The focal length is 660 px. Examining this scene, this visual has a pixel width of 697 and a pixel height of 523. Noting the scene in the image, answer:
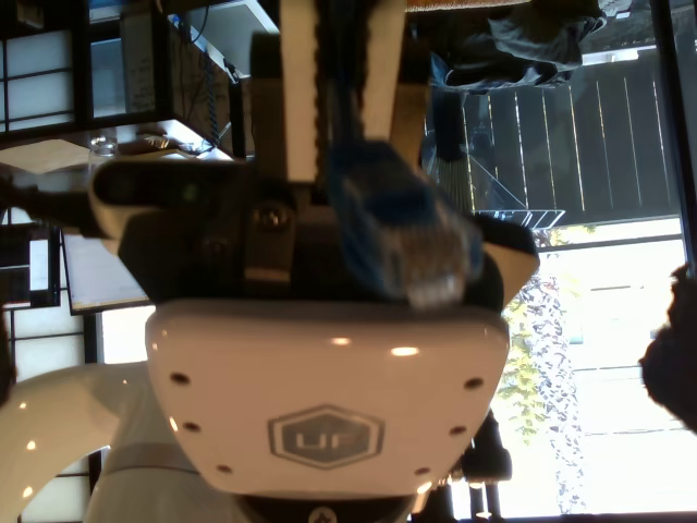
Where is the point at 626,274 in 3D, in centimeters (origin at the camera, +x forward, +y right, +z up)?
(255.6, 107.4, -3.2)

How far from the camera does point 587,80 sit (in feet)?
8.360

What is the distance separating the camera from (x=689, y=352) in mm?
131

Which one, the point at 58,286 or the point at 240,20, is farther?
the point at 58,286

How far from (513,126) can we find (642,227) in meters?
0.617

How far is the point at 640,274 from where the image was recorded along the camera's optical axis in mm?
2550

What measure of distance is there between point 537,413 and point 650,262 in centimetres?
72.3

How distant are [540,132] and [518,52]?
0.983 metres

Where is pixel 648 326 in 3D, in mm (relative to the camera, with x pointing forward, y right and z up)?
(2551, 1154, -231)

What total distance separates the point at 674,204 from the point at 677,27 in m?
0.631

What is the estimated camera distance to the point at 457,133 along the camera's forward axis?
2593mm

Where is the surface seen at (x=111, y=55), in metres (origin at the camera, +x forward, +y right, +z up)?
(2.386, -0.836, 0.751)

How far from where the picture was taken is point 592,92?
2546mm

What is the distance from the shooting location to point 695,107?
7.639 ft

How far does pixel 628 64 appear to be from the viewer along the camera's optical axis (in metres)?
2.530

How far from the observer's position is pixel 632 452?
8.390ft

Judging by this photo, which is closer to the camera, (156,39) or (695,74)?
(156,39)

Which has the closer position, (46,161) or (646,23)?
(46,161)

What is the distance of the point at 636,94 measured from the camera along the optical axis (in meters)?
2.525

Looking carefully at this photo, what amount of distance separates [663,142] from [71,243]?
2146mm

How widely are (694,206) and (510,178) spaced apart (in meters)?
0.646
